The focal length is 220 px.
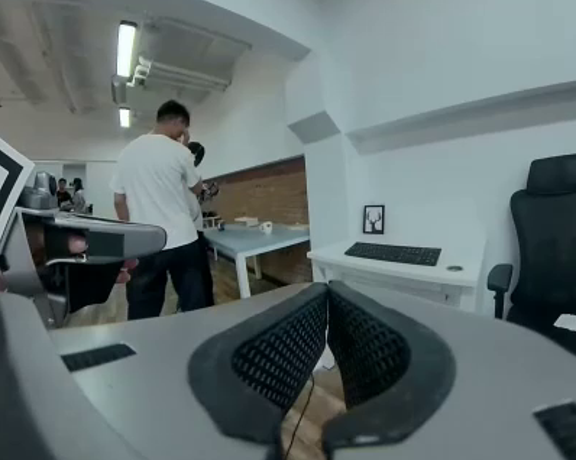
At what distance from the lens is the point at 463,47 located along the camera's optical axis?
61.3cm

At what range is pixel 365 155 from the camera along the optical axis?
4.651 feet

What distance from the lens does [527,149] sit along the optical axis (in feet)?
2.066

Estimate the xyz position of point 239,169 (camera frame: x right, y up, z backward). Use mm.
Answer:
(-630, 736, -2716)

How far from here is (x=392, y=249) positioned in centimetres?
95.1

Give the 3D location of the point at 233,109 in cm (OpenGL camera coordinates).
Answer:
(-80.6, 160.4, -271.1)

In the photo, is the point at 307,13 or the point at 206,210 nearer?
the point at 307,13

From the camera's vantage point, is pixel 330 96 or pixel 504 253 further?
pixel 330 96

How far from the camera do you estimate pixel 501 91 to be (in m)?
0.561

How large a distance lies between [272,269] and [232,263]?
1132mm

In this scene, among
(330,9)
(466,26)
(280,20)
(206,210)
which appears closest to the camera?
(466,26)

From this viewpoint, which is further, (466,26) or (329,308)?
(466,26)

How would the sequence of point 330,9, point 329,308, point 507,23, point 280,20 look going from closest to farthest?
point 329,308 < point 507,23 < point 280,20 < point 330,9

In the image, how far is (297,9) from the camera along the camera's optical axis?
3.564ft

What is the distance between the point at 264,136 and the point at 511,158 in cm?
215.3

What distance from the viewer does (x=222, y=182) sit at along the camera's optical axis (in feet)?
11.427

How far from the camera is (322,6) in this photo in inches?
47.61

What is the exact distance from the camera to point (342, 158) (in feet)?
4.501

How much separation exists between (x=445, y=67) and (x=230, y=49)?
281.3cm

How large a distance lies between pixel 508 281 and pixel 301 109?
152.5 cm

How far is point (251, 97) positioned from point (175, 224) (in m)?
1.917

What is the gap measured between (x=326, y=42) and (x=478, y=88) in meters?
1.144

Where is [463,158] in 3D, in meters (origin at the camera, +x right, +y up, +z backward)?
(0.957, 0.350, -0.907)
